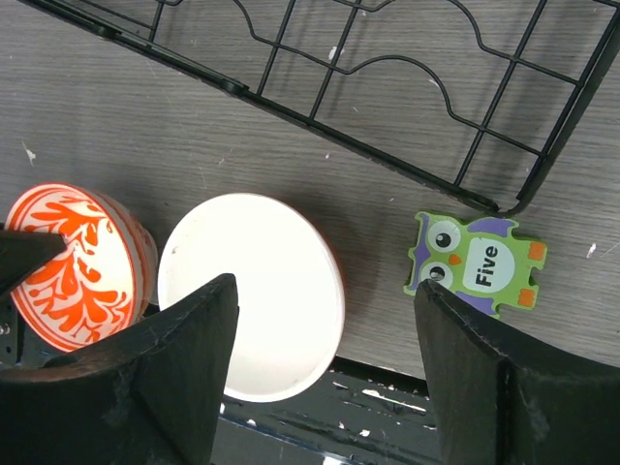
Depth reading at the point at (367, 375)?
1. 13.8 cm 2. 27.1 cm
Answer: 2. 27.1 cm
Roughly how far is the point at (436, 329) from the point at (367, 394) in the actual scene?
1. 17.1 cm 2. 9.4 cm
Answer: 1. 17.1 cm
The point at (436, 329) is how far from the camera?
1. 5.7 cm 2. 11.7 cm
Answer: 2. 11.7 cm
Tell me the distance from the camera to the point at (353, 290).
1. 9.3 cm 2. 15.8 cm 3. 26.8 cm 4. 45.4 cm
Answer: 3. 26.8 cm
